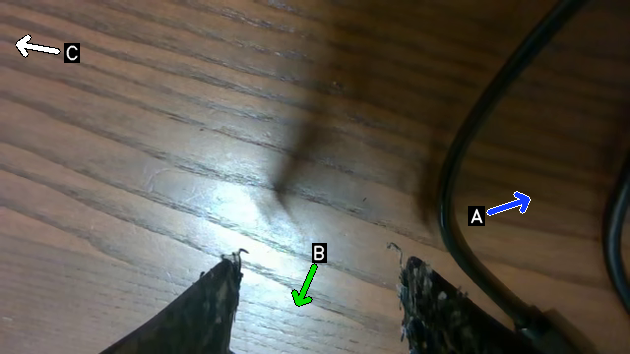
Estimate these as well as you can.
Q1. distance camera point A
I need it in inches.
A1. 4.3 inches

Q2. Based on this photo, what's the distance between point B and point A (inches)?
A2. 3.7 inches

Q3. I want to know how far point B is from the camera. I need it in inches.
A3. 5.3 inches

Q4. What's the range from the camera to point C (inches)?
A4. 4.1 inches

